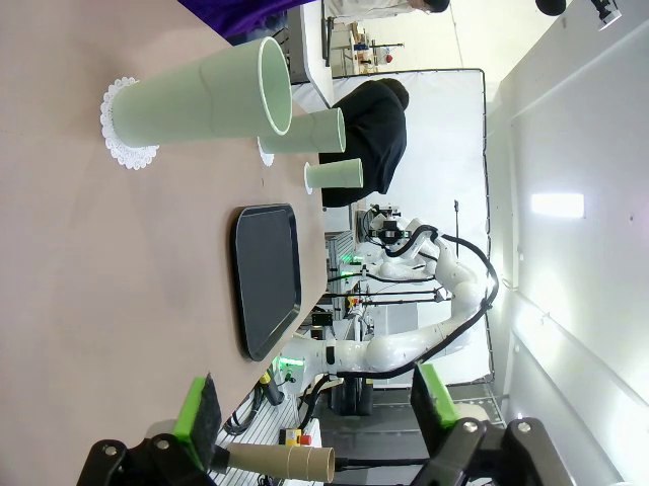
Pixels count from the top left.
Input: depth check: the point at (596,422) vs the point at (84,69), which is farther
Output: point at (596,422)
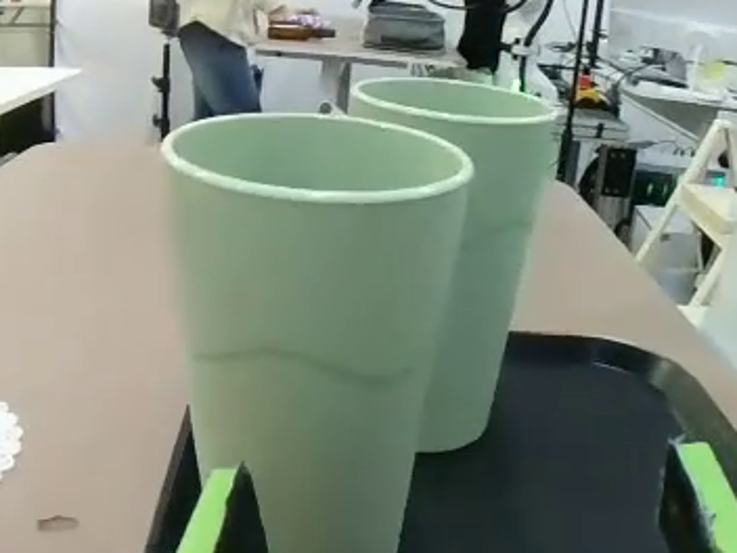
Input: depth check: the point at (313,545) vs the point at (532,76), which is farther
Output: point at (532,76)
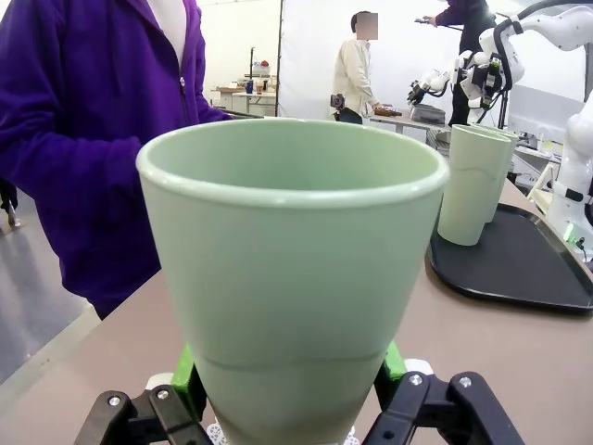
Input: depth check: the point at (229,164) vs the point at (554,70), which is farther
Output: point at (554,70)
